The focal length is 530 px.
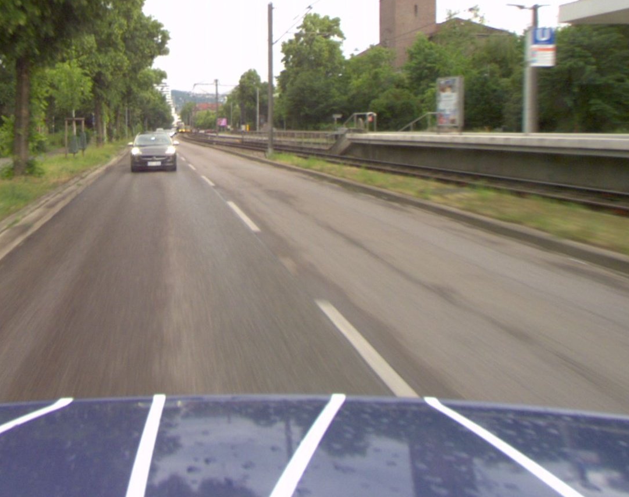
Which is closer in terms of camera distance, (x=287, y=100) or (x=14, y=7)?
(x=14, y=7)

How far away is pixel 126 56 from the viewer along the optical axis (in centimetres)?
2957

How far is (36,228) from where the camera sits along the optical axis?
7.71 m

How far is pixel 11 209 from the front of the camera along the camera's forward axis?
8358 millimetres

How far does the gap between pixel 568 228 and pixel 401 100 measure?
5182cm

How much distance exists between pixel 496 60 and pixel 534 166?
221 feet

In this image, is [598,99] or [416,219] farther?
[598,99]

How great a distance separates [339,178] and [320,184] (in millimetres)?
559

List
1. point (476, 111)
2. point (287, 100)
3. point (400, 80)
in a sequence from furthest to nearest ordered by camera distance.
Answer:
1. point (287, 100)
2. point (400, 80)
3. point (476, 111)

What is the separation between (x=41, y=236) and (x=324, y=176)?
385 inches

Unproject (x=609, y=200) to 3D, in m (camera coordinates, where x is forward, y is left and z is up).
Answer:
(11.88, -5.21, 1.05)

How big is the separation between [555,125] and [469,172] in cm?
3514

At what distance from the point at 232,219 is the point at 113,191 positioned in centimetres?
529

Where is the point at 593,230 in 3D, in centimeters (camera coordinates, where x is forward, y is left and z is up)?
(858, -354, 36)

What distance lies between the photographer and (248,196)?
40.7 feet

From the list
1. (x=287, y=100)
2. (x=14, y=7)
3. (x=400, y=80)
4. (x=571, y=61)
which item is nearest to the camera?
(x=14, y=7)

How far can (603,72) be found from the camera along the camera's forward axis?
41.0 meters

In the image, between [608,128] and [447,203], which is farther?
[608,128]

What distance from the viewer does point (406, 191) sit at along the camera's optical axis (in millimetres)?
11862

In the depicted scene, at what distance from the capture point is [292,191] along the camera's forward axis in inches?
535

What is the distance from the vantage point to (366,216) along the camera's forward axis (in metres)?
10.4

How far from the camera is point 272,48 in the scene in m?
24.5

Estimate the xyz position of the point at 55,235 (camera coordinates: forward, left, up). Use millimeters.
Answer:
(7735, 4006, 80)
